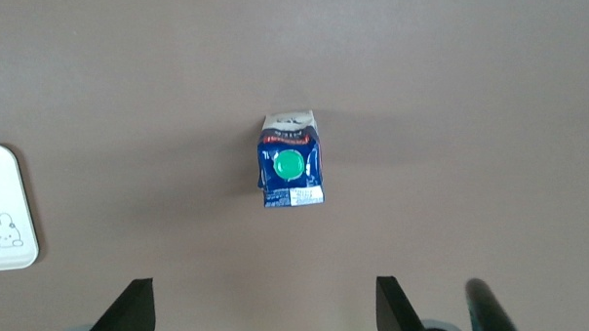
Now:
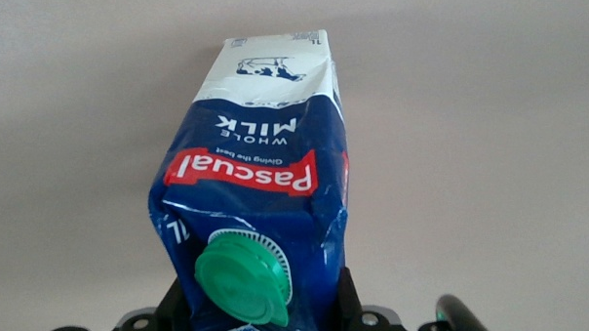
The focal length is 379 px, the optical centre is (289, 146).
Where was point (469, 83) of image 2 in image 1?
[423, 113]
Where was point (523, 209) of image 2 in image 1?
[469, 206]
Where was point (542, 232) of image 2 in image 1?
[486, 226]
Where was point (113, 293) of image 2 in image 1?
[170, 260]
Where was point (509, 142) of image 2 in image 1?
[454, 154]
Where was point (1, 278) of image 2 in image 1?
[93, 243]
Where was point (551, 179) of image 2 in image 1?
[487, 183]
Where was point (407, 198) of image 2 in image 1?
[385, 193]
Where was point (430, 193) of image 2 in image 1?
[402, 190]
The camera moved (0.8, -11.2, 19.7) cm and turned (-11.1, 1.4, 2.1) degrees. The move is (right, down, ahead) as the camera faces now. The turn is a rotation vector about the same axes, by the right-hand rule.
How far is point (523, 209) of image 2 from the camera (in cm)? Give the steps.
Same point in image 1: (469, 206)
Lens distortion: small
Corrected for the turn = (469, 206) rotated by (11.1, -1.4, -2.1) degrees = (457, 126)
Shift in y = 126 - 209 = -83 px
Pixels from centre = 126 - 146 = -20 px
Depth = (focal length × move down - pixels from centre × move ahead) / shift = (379 × (-11.2) - (-20) × 19.7) / (-83) = (-4244.8 - (-394)) / (-83) = -3850.8 / (-83) = 46.4 cm
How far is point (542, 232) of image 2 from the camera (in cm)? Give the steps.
Same point in image 1: (486, 226)
Lens distortion: small
Corrected for the turn = (486, 226) rotated by (11.1, -1.4, -2.1) degrees = (472, 144)
Shift in y = 144 - 232 = -88 px
Pixels from centre = 144 - 146 = -2 px
Depth = (focal length × move down - pixels from centre × move ahead) / shift = (379 × (-11.2) - (-2) × 19.7) / (-88) = (-4244.8 - (-39.4)) / (-88) = -4205.4 / (-88) = 47.8 cm
